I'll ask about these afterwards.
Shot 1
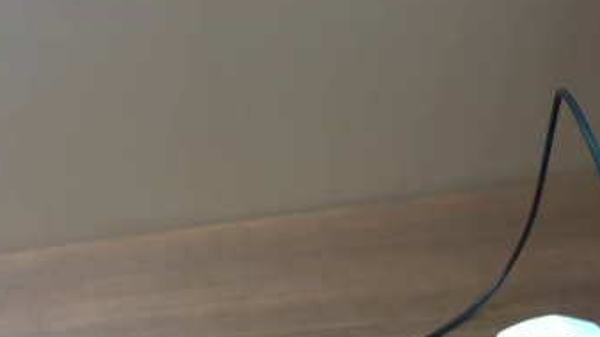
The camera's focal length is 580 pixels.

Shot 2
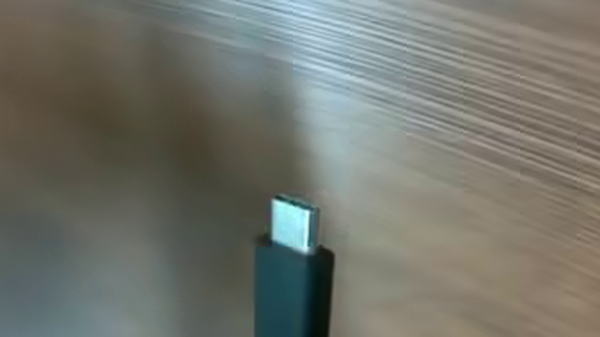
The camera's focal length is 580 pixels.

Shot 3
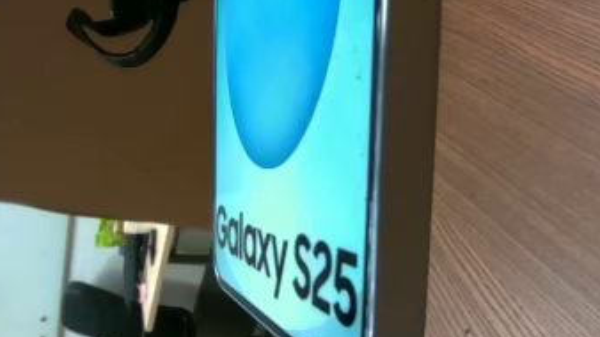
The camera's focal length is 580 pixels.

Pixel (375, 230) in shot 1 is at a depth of 56 cm.
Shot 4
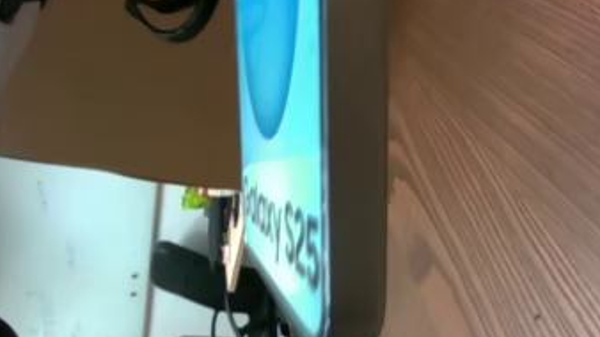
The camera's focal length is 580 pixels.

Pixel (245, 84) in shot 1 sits 59 cm from the camera.
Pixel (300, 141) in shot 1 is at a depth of 61 cm.
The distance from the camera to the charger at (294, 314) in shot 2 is 9 cm.
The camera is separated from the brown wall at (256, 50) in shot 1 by 58 cm.
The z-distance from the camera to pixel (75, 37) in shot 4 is 69 cm.
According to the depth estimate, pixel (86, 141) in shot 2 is 24 cm from the camera.
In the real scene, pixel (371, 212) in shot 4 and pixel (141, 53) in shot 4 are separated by 69 cm, point to point.
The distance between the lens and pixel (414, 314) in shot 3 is 6 cm.
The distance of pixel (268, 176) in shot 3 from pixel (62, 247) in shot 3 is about 236 cm.
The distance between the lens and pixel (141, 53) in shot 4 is 71 cm.
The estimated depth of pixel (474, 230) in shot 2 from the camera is 17 cm.
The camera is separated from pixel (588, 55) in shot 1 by 56 cm.
